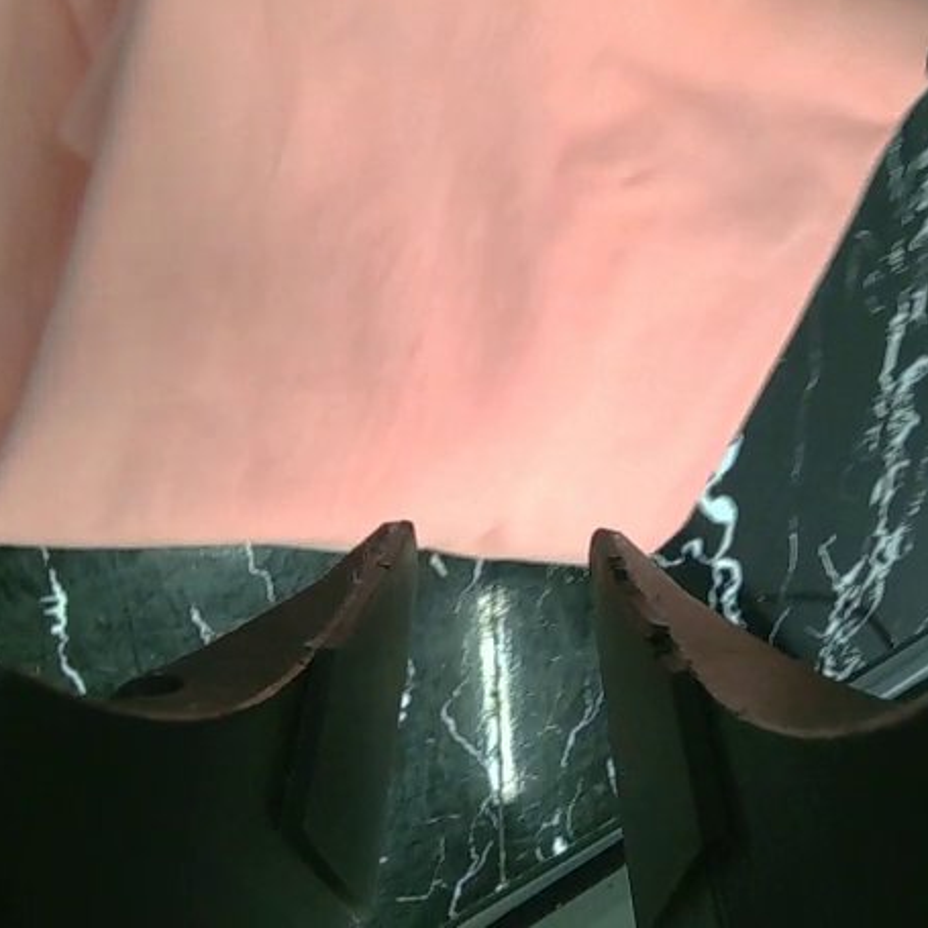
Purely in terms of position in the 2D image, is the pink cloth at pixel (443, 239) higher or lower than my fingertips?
Higher.

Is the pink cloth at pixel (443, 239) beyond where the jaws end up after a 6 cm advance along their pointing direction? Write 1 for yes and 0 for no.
1

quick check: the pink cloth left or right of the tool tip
Left.

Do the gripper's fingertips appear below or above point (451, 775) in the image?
Above.

